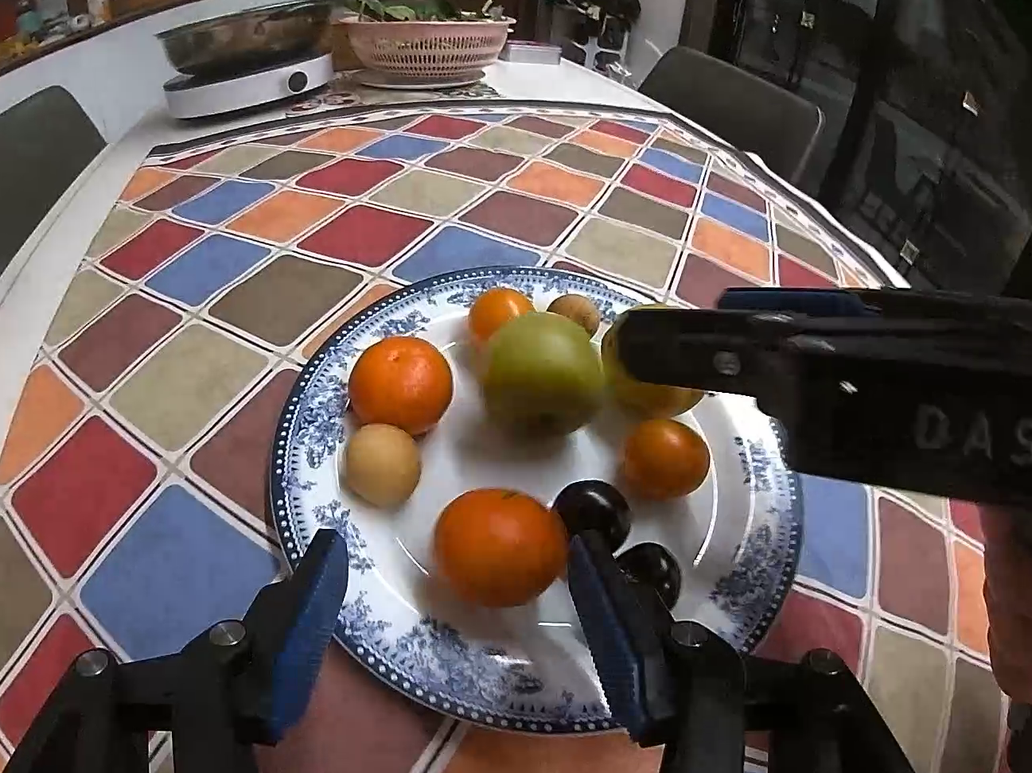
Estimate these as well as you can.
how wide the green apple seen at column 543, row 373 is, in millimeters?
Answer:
44
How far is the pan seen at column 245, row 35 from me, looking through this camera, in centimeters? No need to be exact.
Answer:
42
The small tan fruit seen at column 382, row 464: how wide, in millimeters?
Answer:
28
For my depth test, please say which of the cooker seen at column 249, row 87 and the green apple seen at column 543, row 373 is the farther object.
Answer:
cooker
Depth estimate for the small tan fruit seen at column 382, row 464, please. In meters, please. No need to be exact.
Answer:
0.16
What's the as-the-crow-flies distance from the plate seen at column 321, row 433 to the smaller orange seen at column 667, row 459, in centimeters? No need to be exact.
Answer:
13
